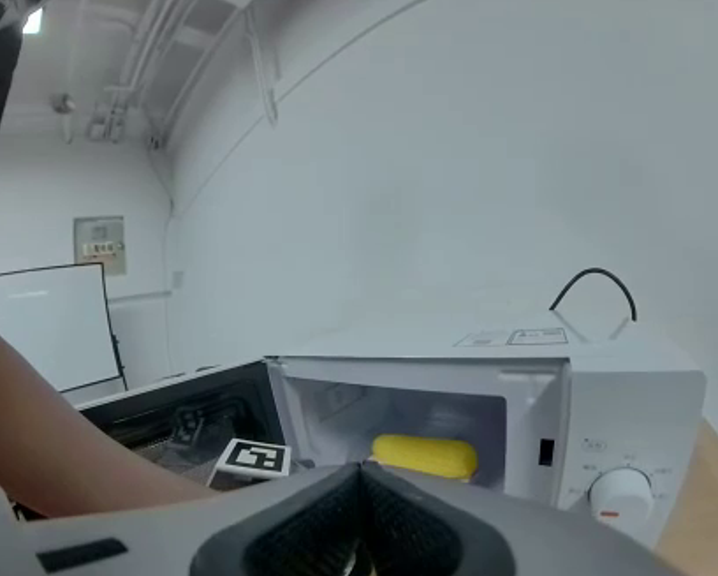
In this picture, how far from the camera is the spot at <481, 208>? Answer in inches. approx. 26.3 in
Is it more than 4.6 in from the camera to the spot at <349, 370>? yes
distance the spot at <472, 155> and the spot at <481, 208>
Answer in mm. approx. 153 mm
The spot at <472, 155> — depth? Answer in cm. approx. 67.4 cm
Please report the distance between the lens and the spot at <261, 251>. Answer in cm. approx. 128.3 cm
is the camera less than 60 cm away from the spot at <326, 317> no
